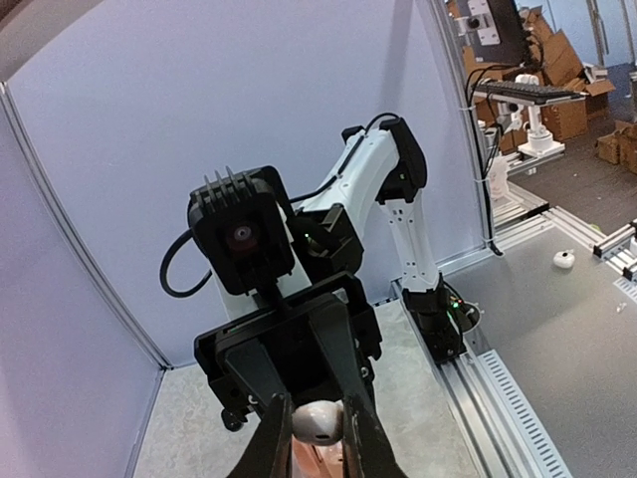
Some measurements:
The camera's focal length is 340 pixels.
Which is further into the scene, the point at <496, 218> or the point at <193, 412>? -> The point at <496, 218>
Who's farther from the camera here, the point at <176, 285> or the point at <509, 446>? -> The point at <176, 285>
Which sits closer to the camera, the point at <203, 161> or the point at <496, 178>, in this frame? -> The point at <203, 161>
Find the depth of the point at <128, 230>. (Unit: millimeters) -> 769 mm
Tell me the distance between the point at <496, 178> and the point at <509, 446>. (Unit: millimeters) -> 864 mm
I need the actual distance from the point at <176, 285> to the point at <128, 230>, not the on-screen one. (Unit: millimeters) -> 192 mm
